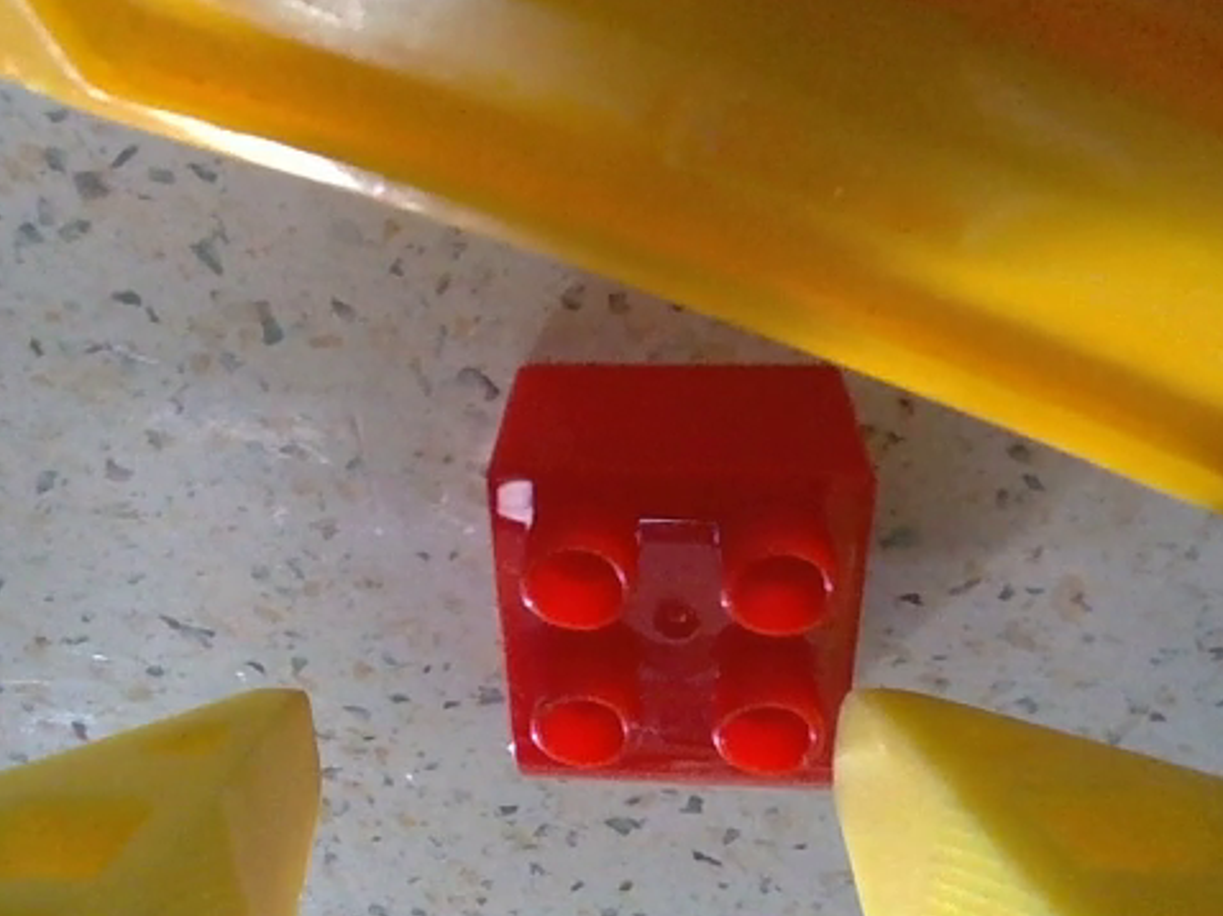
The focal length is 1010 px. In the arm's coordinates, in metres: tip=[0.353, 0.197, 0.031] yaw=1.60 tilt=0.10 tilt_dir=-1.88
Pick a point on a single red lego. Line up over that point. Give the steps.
Single red lego: at (681, 600)
Where the gripper would land: (576, 738)
Error right in the picture ≈ 0.009 m
Error up in the picture ≈ 0.015 m
Picture right, in the arm's axes = (cos(yaw), sin(yaw)) = (cos(1.60), sin(1.60)) = (-0.029, 1.000)
Picture up, in the arm's axes = (-sin(yaw), cos(yaw)) = (-1.000, -0.029)
Move = error right × picture right + error up × picture up = 0.009 × (-0.029, 1.000) + 0.015 × (-1.000, -0.029) = (-0.015, 0.009) m
New position = tip + move = (0.353, 0.197) + (-0.015, 0.009) = (0.338, 0.206) m
Length of the move = √((-0.015)² + 0.009²) = 0.017 m
Already lined up (within 0.02 m)? 0.017 < 0.02, so yes
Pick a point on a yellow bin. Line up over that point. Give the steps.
Yellow bin: at (763, 152)
Where the gripper would land: (576, 738)
Error right in the picture ≈ 0.012 m
Error up in the picture ≈ 0.059 m
Picture right, in the arm's axes = (cos(yaw), sin(yaw)) = (cos(1.60), sin(1.60)) = (-0.029, 1.000)
Picture up, in the arm's axes = (-sin(yaw), cos(yaw)) = (-1.000, -0.029)
Move = error right × picture right + error up × picture up = 0.012 × (-0.029, 1.000) + 0.059 × (-1.000, -0.029) = (-0.059, 0.010) m
New position = tip + move = (0.353, 0.197) + (-0.059, 0.010) = (0.294, 0.207) m
Length of the move = √((-0.059)² + 0.010²) = 0.060 m
Already lined up (within 0.02 m)? 0.060 ≥ 0.02, so no
